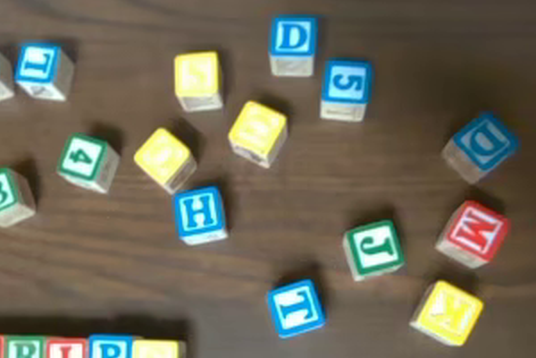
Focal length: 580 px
After mirroring the image horizontally, which of the two has the smaller x coordinate, the yellow cube near x=163, y=156 or the block near x=449, y=308?
The block

Turned a quarter turn clockwise, would the yellow cube near x=163, y=156 sit above the block near x=449, y=308 in the picture?
Yes

